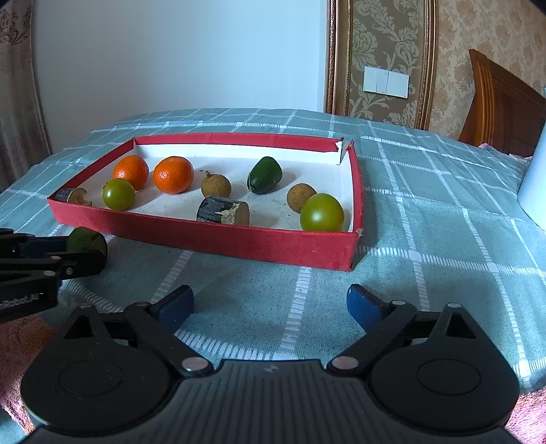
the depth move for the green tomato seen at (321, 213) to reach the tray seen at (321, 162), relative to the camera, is farther
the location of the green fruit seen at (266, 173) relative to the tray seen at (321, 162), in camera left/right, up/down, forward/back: 6.7cm left, 2.9cm down and 6.5cm back
